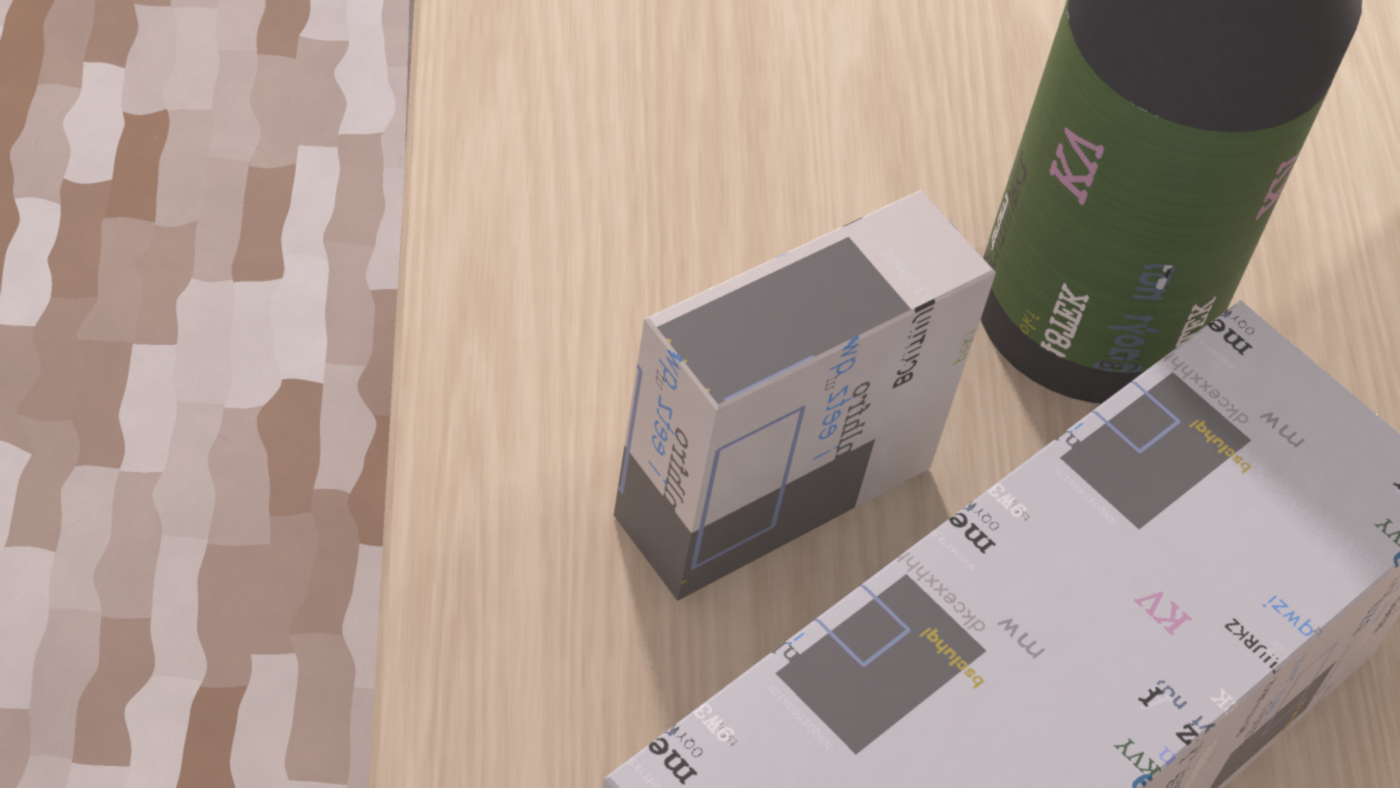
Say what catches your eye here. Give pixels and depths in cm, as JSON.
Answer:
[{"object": "box", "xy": [796, 391], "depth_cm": 58.0}]

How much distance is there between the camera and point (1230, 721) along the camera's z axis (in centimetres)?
55.3

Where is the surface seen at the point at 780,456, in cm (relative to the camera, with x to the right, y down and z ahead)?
(1.9, 1.5, 60.2)

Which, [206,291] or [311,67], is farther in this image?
[311,67]

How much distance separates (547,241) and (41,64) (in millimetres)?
1039

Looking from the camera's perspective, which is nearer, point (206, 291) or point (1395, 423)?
point (1395, 423)

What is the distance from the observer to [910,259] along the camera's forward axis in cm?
59.5

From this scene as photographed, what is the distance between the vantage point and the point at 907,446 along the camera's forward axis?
0.643 m

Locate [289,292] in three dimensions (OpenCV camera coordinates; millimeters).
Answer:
(-255, -63, 1556)

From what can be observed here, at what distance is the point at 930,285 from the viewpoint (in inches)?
23.25

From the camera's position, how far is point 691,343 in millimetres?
572

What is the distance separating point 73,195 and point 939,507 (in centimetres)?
104.3

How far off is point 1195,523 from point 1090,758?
69 mm

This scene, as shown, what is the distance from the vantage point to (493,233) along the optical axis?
2.276 feet

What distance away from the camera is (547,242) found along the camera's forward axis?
27.33 inches

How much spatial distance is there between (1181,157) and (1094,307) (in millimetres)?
62

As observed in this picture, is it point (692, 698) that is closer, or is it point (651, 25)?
point (692, 698)

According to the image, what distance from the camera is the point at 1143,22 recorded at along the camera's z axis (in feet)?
1.904
